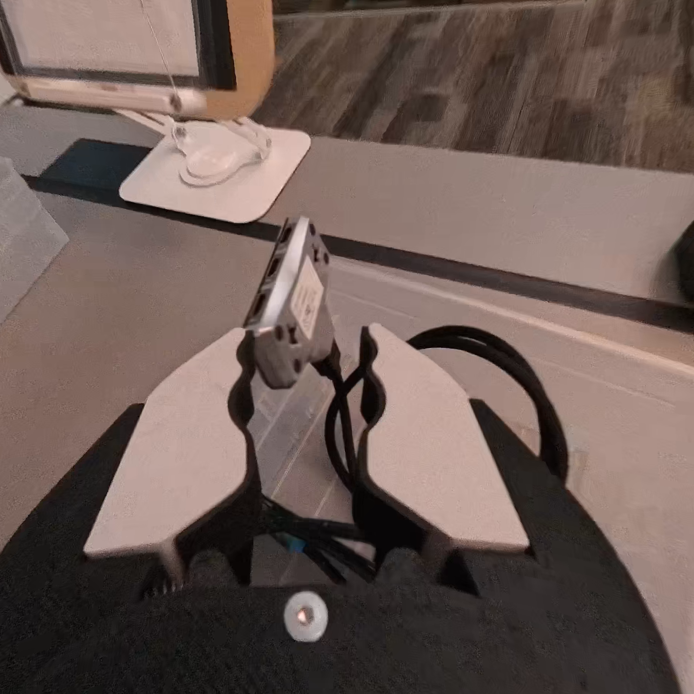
what is distance of the silver HDMI switch located at [290, 293] to the camera
approx. 14.3 centimeters
How far is the point at [150, 232] from me, looking through this camera?
approx. 43.0 centimeters
Please tell me the depth of the point at [382, 184] as seen from the camera.
approx. 42.7 centimeters
